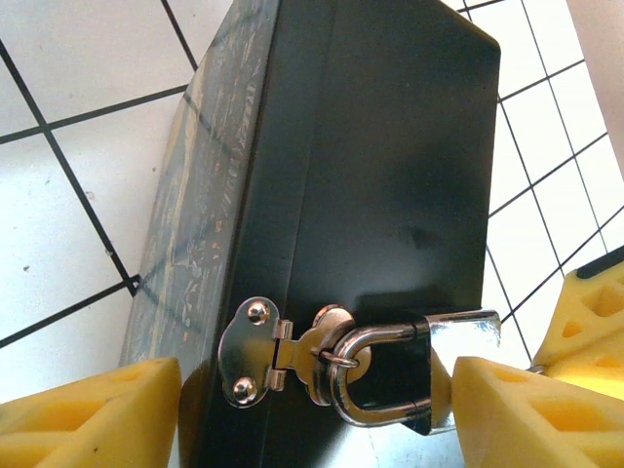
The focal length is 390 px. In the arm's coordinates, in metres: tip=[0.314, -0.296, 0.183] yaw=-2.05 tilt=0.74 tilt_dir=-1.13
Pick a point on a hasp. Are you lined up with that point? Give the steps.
Hasp: at (255, 351)
Where the gripper would land if it went straight down: (304, 371)
Gap right in the picture ~ -0.014 m
Gap up in the picture ~ 0.006 m
Picture right, in the arm's axes = (cos(yaw), sin(yaw)) = (cos(-2.05), sin(-2.05)) = (-0.461, -0.887)
Picture up, in the arm's axes = (-sin(yaw), cos(yaw)) = (0.887, -0.461)
Move = gap right * picture right + gap up * picture up = -0.014 * (-0.461, -0.887) + 0.006 * (0.887, -0.461) = (0.012, 0.010) m
New position = tip + move = (0.314, -0.296) + (0.012, 0.010) = (0.326, -0.286) m
Distance to move = sqrt(0.012**2 + 0.010**2) = 0.016 m
Lined up (within 0.02 m)? 0.016 < 0.02, so yes
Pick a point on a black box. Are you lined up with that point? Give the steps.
Black box: at (390, 175)
Where the gripper would land if it went straight down: (304, 371)
Gap right in the picture ~ 0.033 m
Gap up in the picture ~ 0.056 m
Picture right, in the arm's axes = (cos(yaw), sin(yaw)) = (cos(-2.05), sin(-2.05)) = (-0.461, -0.887)
Picture up, in the arm's axes = (-sin(yaw), cos(yaw)) = (0.887, -0.461)
Move = gap right * picture right + gap up * picture up = 0.033 * (-0.461, -0.887) + 0.056 * (0.887, -0.461) = (0.034, -0.055) m
New position = tip + move = (0.314, -0.296) + (0.034, -0.055) = (0.348, -0.351) m
Distance to move = sqrt(0.034**2 + (-0.055)**2) = 0.065 m
Lined up (within 0.02 m)? 0.065 >= 0.02, so no
